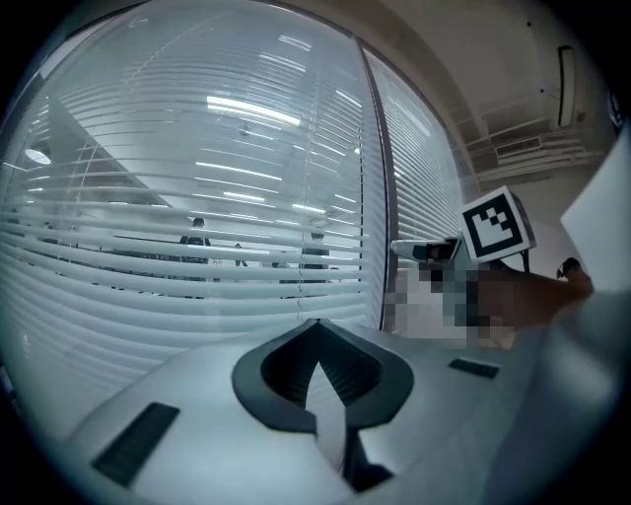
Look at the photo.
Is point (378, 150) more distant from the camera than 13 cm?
Yes.

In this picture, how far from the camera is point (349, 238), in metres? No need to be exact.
Roughly 0.25 m.

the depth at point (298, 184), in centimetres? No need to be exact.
Roughly 21 cm.

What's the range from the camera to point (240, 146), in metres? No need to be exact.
Roughly 0.17 m.

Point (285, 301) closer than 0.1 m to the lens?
No.

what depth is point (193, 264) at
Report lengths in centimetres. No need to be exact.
Roughly 15 cm.

